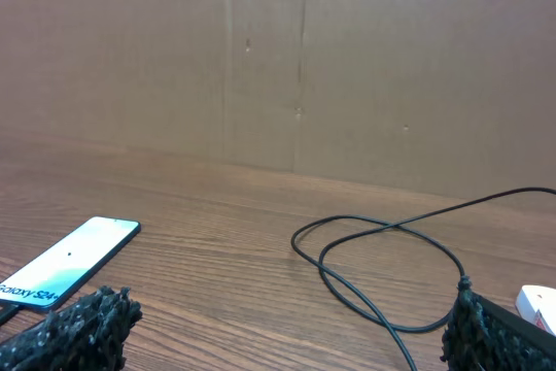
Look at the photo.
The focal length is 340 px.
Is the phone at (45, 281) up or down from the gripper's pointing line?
down
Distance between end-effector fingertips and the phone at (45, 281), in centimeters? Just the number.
36.4
